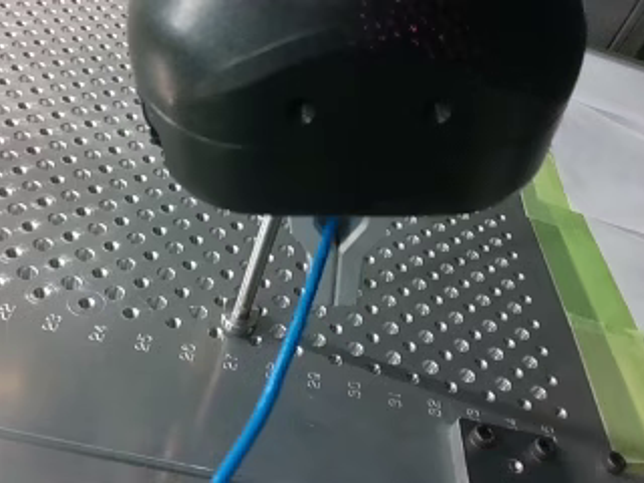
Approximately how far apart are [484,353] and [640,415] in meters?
0.089

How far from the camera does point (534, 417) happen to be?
308 millimetres

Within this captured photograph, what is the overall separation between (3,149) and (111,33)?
0.172 meters

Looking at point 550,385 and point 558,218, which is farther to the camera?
point 558,218

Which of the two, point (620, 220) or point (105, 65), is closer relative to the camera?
point (105, 65)

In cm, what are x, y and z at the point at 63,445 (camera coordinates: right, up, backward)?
(-9.7, -7.7, -22.3)

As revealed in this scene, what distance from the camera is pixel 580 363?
0.350 m

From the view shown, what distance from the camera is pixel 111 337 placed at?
26.5 centimetres

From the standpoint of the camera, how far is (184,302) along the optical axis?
0.292 meters

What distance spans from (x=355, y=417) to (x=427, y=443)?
3.5 centimetres

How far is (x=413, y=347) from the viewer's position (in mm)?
320

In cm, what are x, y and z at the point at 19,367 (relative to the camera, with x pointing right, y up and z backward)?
(-12.3, -5.1, -24.1)

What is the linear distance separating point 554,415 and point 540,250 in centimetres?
14.0

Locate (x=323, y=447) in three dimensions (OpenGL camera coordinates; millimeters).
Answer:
(0, -88, -258)

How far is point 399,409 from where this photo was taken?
0.937ft

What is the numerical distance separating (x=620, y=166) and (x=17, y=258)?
1.709ft

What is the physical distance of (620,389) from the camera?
1.128 feet

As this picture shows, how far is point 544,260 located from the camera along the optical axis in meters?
0.415

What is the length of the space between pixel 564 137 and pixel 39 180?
46.1 centimetres

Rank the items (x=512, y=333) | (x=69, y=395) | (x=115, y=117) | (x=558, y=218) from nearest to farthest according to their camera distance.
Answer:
(x=69, y=395), (x=512, y=333), (x=115, y=117), (x=558, y=218)

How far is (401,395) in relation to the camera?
0.292 meters

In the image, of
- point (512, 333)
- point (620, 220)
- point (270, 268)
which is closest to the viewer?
point (270, 268)

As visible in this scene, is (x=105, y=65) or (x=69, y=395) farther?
(x=105, y=65)
